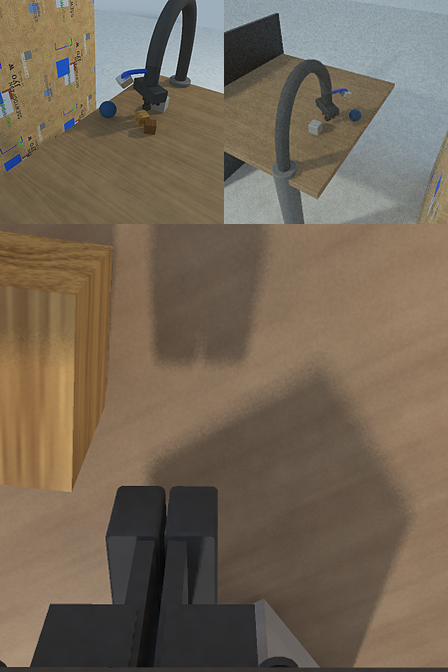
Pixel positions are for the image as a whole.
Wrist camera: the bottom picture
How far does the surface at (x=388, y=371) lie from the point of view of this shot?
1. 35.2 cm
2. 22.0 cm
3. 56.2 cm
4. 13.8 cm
4
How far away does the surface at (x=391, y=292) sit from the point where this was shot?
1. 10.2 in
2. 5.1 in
2
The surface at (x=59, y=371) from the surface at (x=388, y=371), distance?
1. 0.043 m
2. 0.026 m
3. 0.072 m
3
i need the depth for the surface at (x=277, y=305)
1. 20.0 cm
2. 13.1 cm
2
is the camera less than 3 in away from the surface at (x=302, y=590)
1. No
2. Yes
1
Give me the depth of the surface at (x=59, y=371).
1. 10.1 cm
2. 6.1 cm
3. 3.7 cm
1
